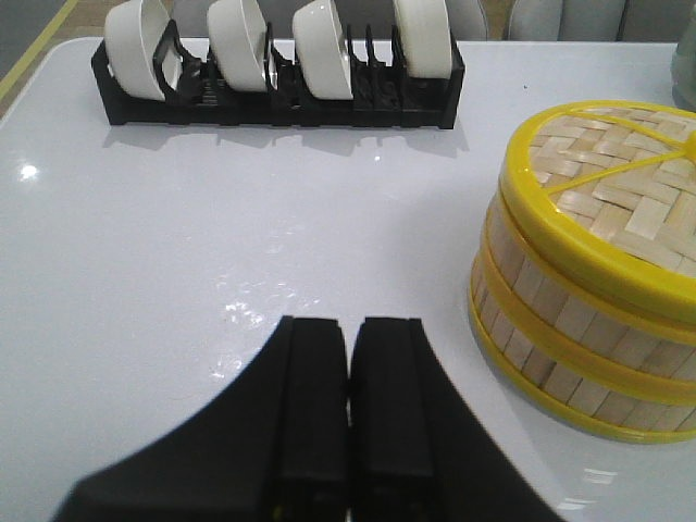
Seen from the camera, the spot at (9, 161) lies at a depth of 56.0 centimetres.
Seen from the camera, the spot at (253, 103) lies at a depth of 61.5 centimetres.
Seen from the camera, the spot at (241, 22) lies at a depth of 56.6 centimetres.
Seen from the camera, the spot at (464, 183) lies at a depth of 56.9 centimetres.
